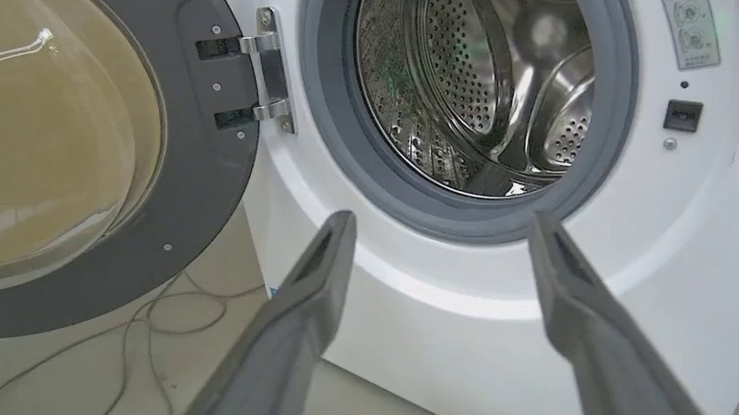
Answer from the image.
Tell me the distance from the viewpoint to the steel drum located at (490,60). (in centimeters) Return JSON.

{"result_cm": 72.5}

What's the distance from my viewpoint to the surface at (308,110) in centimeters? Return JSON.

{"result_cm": 51.2}

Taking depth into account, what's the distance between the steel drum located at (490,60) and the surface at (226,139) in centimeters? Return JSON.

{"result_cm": 46.1}

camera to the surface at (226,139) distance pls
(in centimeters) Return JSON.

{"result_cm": 49.9}

